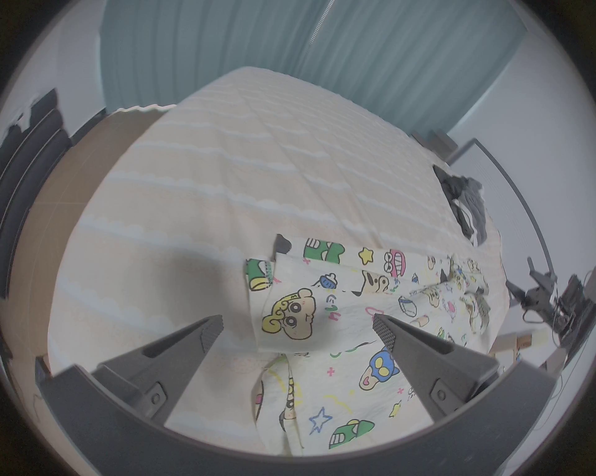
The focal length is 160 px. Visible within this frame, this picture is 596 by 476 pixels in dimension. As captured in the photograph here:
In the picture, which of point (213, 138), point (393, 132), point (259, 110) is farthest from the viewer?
point (393, 132)

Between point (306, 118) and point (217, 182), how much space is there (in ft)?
1.143

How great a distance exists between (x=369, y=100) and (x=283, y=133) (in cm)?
129.8

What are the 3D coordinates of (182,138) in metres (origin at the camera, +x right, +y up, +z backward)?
(-0.192, 0.166, -0.206)

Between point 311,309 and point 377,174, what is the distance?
35.8 centimetres

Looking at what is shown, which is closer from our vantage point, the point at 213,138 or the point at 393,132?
the point at 213,138

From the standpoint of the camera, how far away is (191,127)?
225mm

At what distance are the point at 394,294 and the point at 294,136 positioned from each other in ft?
1.094

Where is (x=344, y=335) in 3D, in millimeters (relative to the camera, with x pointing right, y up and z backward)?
(39, -81, -118)

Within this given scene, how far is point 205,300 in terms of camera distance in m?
0.124

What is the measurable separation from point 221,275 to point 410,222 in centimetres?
36.3

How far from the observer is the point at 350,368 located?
12.6 centimetres

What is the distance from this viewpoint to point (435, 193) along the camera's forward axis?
50.5cm

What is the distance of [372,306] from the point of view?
145 millimetres

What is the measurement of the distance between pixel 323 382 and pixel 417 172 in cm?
73.3

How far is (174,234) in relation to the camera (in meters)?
0.140

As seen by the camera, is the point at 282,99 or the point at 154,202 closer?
the point at 154,202

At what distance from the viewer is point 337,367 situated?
0.125 meters

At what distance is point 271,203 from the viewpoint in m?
0.199

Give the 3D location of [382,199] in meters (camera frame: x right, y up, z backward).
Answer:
(0.172, 0.078, -0.300)

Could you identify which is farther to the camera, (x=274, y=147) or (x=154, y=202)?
(x=274, y=147)

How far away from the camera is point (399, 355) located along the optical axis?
0.202 feet

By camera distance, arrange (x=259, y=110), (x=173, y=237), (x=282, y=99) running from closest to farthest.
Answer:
(x=173, y=237), (x=259, y=110), (x=282, y=99)
